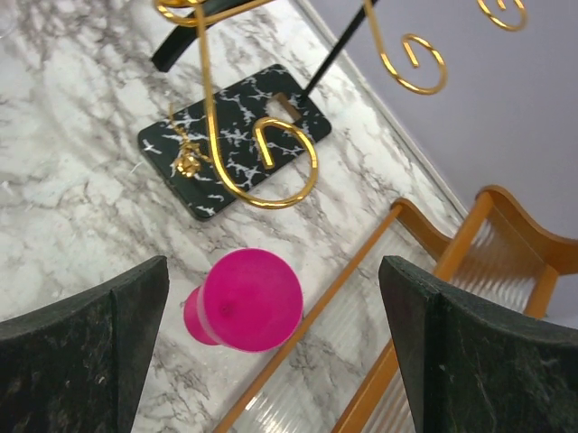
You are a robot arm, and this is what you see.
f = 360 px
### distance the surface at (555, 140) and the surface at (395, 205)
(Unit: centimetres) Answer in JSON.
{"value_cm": 23.7}

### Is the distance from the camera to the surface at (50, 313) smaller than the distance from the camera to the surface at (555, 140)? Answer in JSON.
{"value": true}

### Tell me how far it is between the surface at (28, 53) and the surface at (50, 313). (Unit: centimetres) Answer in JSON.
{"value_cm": 49.1}

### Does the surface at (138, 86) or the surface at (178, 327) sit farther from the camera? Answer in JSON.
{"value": "surface at (138, 86)"}

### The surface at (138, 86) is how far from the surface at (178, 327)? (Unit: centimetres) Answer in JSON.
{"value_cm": 32.1}

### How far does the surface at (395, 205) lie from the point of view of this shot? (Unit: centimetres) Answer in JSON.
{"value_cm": 56.0}

